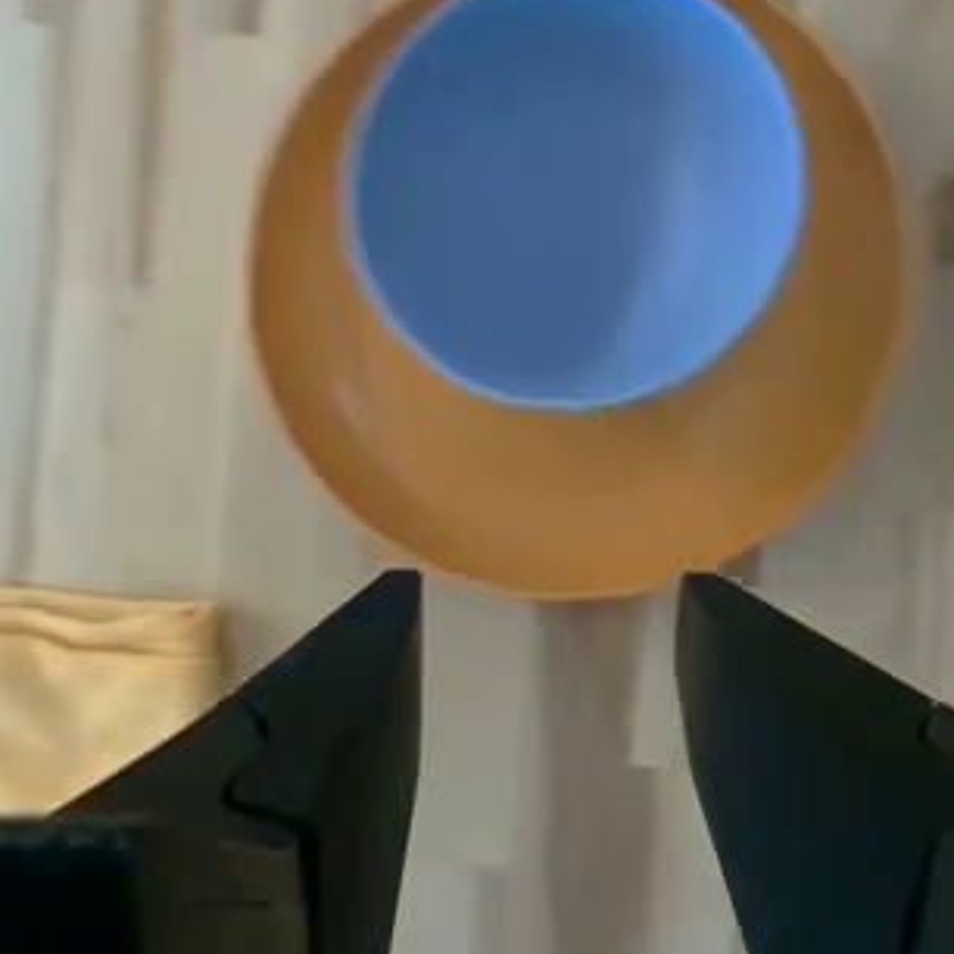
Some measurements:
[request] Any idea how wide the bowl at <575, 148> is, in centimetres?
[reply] 14.8
